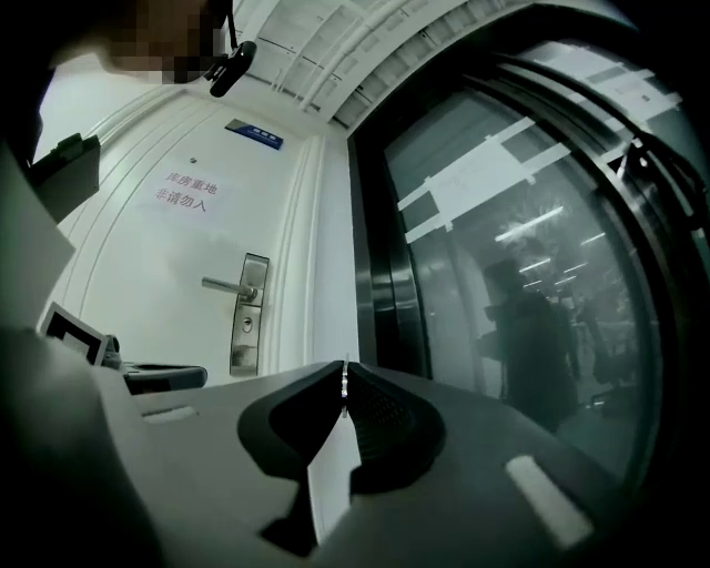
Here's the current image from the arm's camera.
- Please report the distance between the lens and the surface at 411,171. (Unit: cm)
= 67.9
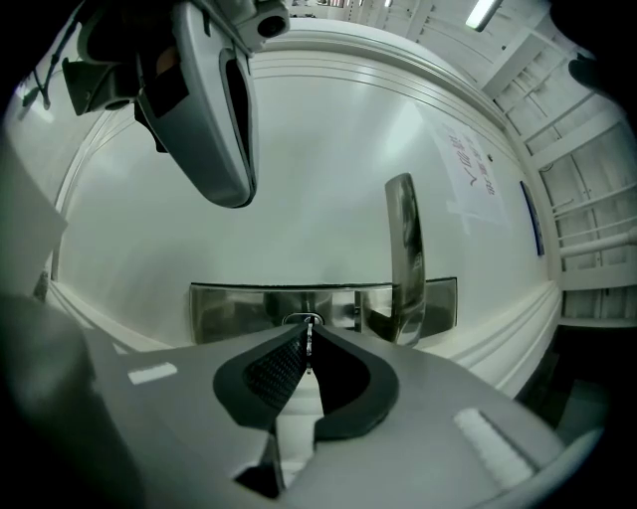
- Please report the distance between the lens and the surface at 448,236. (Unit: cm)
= 17.1
